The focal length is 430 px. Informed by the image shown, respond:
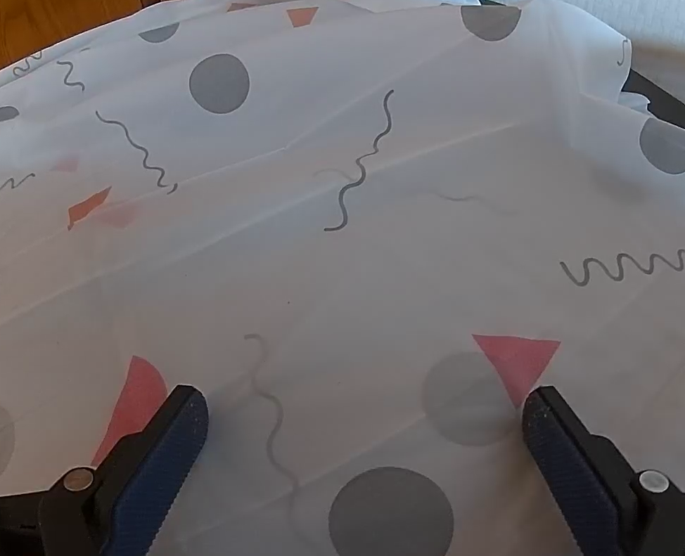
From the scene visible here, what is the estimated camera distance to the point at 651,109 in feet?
0.774

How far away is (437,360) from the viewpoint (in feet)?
0.407

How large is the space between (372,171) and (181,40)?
0.604ft

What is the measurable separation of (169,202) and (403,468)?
0.468 feet

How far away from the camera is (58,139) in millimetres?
210

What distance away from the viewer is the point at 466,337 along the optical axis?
12.9 centimetres

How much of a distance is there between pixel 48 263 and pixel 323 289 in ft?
0.402

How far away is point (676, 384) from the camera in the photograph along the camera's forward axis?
109 millimetres

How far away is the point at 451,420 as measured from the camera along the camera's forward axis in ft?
0.367

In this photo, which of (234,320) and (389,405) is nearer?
(389,405)

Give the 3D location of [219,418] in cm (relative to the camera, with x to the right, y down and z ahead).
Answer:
(-3.5, 4.0, 11.5)

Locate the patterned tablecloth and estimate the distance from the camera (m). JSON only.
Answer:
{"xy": [373, 214], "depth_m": 0.163}

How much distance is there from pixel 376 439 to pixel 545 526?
52 mm

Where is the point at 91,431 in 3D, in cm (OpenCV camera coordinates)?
(-7.8, 4.8, 11.1)

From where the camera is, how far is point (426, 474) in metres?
0.102

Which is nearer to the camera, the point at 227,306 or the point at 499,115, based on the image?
the point at 227,306

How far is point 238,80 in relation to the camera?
18.9 centimetres

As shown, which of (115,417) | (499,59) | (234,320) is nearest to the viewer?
(115,417)
